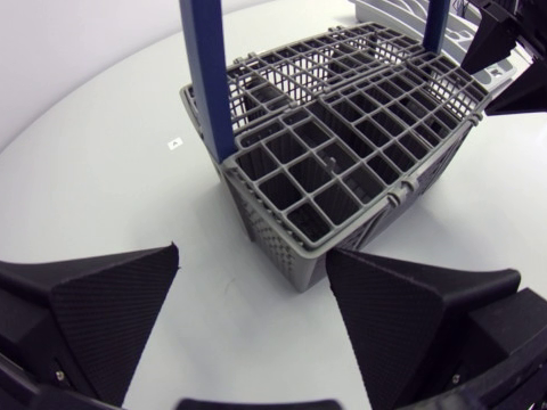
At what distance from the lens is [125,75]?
1.348 feet

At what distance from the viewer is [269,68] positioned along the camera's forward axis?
0.549ft

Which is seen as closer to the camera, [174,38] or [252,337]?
[252,337]

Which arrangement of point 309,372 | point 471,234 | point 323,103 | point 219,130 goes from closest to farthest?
1. point 219,130
2. point 323,103
3. point 309,372
4. point 471,234

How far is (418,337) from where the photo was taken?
0.05 meters

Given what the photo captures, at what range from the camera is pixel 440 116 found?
0.14m

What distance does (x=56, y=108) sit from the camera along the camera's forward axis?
1.313 ft

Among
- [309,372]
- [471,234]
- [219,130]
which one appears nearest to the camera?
[219,130]

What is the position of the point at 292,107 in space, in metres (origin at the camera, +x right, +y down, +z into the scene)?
(0.011, -0.055, 0.139)

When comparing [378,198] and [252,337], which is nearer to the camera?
[378,198]

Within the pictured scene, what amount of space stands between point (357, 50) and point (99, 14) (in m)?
0.55

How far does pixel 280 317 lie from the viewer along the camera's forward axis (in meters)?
0.20

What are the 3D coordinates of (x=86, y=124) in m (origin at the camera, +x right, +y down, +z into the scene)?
(-0.327, -0.135, 0.349)

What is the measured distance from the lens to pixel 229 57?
0.40 meters

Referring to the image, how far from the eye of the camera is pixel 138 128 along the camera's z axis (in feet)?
1.07

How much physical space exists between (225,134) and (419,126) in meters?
0.12

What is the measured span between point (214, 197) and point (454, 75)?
25.9 centimetres

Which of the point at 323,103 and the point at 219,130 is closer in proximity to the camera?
the point at 219,130

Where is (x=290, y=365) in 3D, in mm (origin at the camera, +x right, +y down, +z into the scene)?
(15, 130, 181)

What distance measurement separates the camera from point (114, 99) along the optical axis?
14.72 inches

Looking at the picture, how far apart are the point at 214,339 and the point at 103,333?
16.3 centimetres

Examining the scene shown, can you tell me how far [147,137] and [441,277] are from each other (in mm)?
354

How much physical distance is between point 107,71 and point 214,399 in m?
0.63
